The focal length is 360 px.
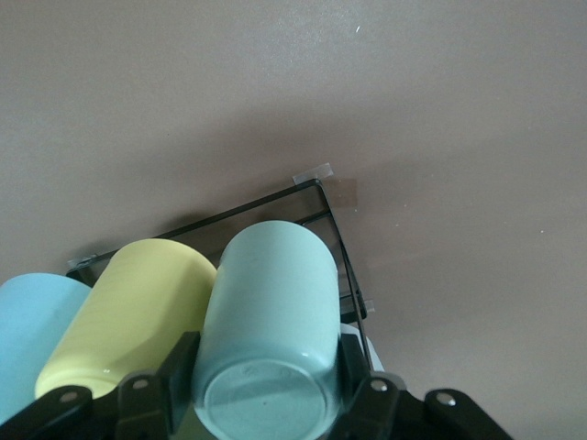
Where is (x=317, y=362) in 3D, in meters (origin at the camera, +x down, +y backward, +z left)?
(0.049, -0.122, -0.008)

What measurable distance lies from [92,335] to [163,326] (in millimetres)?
28

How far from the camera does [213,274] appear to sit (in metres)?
0.204

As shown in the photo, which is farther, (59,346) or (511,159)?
(511,159)

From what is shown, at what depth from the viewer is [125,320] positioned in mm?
154

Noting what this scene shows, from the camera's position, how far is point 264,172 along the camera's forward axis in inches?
10.73

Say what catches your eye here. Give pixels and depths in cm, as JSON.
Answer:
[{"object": "yellow cup", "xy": [138, 308], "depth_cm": 16.0}, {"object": "pale mint green cup", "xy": [271, 312], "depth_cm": 13.1}]

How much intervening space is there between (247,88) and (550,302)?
0.318 metres

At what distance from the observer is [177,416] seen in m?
0.123

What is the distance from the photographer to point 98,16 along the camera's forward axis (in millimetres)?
234

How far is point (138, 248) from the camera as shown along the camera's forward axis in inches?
7.63

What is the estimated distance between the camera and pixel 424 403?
0.346 feet

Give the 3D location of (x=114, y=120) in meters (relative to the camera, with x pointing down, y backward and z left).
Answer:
(-0.074, -0.258, 0.133)

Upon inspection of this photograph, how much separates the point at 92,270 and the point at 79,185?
7.5 centimetres

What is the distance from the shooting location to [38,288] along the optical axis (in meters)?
0.205

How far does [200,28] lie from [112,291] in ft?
0.584

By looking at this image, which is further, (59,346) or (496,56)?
(496,56)

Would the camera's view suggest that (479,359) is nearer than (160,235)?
No
